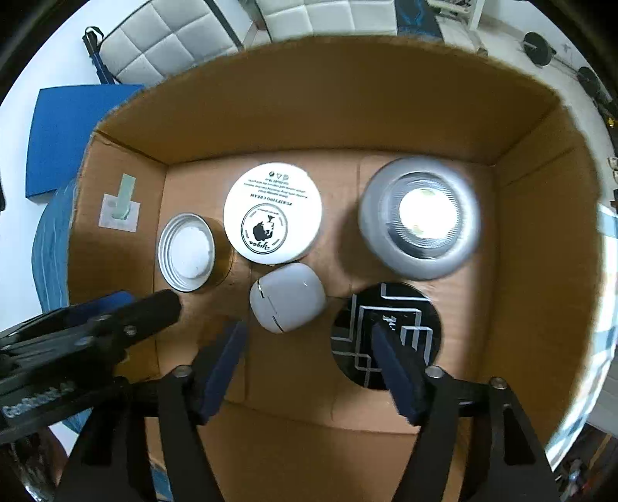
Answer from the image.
When the white earbud case near column 287, row 299 and the black patterned disc near column 364, row 320 are compared by camera distance, the farther is the white earbud case.
The straight-line distance between the black patterned disc near column 364, row 320 and the white earbud case near column 287, row 299 is fifty-five millimetres.
From where the picture was taken, the surface at column 455, row 192 is about one hundred four millimetres away.
For the surface at column 458, row 313 versus the surface at column 172, row 115, the deeper object is the surface at column 458, row 313.
Comparing the surface at column 499, row 184 and the surface at column 138, row 272, the more distant object is the surface at column 138, row 272.
